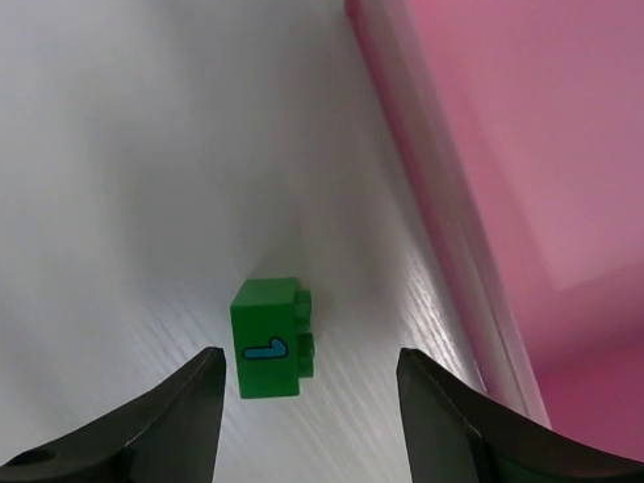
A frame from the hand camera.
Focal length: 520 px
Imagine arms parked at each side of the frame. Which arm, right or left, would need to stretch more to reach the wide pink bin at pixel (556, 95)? left
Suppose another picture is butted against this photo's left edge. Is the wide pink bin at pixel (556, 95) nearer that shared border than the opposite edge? no
